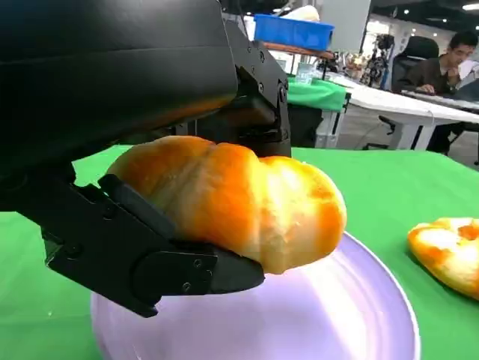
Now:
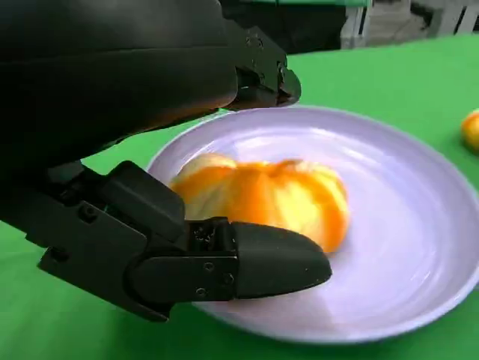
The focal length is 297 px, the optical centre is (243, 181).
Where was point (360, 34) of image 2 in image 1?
[333, 134]
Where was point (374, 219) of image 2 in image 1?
[322, 321]
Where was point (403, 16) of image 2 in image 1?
[374, 120]
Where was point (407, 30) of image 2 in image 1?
[376, 132]
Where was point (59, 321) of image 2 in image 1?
out of view
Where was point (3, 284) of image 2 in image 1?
out of view
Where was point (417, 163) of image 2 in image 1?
[365, 269]
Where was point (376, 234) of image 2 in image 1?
[322, 337]
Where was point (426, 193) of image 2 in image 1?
[371, 301]
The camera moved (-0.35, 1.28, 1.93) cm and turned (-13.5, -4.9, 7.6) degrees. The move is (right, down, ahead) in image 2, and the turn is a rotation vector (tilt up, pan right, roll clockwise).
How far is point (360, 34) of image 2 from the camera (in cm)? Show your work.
In image 1: (333, 134)
Lens distortion: small
With the camera's turn undone = (333, 134) rotated by (13.5, 4.9, -7.6) degrees = (357, 40)
Disparity in y = 40 − 34 = 6 px, too small to triangulate
Depth ≈ 81.6 cm
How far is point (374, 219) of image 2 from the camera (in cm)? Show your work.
In image 1: (322, 321)
Lens distortion: small
With the camera's turn undone = (322, 321) rotated by (13.5, 4.9, -7.6) degrees = (356, 233)
Disparity in x = 356 − 374 = -18 px
Pixels from centre = 356 − 243 = 113 px
Depth = (focal length × move right − pixels from centre × move ahead) / disparity = (297 × (-0.35) − 113 × 1.93) / (-18) = (-103.95 − 218.09) / (-18) = -322.04 / (-18) = 17.9 cm
